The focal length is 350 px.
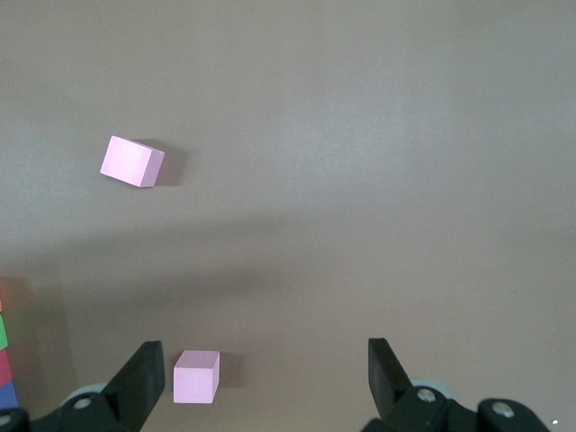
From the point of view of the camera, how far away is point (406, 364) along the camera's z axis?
0.610m

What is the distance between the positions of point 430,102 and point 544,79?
0.188m

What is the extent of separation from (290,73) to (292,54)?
30mm

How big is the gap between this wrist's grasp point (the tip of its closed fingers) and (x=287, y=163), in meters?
0.434

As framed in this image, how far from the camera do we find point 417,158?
57.1cm

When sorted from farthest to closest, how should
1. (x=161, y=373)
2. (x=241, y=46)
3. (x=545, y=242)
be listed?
(x=545, y=242), (x=241, y=46), (x=161, y=373)

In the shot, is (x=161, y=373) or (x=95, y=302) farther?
(x=95, y=302)

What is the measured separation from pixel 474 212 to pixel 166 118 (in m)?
0.532

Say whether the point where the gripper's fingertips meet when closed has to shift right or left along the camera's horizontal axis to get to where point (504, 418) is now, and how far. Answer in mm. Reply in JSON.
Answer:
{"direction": "right", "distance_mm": 68}

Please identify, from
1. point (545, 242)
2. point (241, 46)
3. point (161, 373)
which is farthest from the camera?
point (545, 242)

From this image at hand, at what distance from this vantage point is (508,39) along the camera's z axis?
55.1 cm

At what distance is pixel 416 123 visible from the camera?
565 mm

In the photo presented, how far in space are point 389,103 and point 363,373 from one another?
462mm

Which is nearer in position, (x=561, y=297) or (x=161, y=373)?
(x=161, y=373)

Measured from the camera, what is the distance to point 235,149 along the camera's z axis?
1.865ft

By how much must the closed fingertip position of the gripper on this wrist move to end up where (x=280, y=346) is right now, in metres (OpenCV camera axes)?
(-0.006, 0.166, 0.442)

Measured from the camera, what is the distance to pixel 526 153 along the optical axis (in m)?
0.570

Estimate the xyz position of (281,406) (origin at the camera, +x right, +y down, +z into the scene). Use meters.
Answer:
(-0.016, 0.337, 0.617)

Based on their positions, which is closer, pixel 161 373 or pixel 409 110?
pixel 161 373

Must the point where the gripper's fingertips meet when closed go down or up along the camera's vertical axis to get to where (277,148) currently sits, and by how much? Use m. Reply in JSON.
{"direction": "up", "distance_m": 0.173}

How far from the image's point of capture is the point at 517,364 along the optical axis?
2.002 ft

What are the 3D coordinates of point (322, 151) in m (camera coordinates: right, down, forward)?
(0.053, -0.107, 0.569)

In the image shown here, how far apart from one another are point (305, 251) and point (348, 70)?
0.302 m

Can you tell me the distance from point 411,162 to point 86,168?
0.536 meters

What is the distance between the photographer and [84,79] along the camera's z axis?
0.555 m

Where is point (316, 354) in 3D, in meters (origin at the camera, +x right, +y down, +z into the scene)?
(0.046, 0.239, 0.607)

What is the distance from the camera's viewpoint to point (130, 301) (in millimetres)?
595
